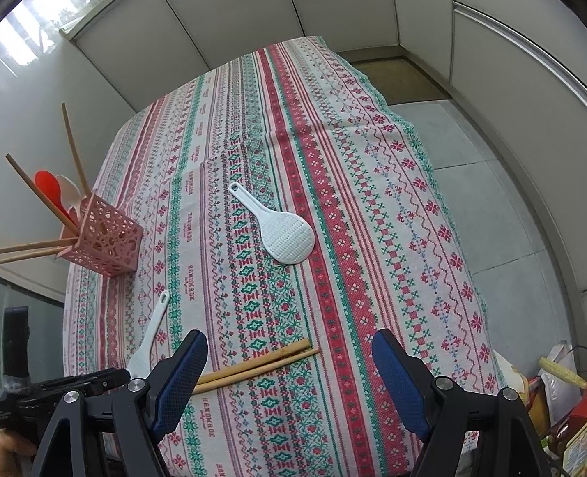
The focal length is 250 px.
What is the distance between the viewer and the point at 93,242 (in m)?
0.23

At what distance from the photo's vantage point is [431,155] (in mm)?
618

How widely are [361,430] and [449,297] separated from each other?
133 mm

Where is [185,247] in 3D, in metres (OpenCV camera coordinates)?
(-0.127, 0.009, 0.280)

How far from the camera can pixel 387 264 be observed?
0.21 metres

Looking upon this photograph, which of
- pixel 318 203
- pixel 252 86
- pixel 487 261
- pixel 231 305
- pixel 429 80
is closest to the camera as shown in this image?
pixel 231 305

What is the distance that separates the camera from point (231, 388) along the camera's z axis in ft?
0.65

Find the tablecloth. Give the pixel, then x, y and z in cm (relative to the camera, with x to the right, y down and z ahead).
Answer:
(330, 232), at (3.5, -0.6, 23.9)

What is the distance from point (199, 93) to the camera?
1.560ft

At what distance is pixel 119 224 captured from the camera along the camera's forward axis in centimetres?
27.5

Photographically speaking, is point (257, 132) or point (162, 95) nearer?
point (257, 132)

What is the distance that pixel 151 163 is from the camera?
0.40 meters

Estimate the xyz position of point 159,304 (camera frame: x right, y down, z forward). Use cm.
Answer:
(-15.6, 7.3, 25.6)

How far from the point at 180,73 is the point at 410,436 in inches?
48.62

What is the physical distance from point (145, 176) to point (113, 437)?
1.395ft

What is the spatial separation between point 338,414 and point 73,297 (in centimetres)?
45.9

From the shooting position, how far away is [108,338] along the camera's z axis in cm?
25.9

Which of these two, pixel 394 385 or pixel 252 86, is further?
pixel 252 86
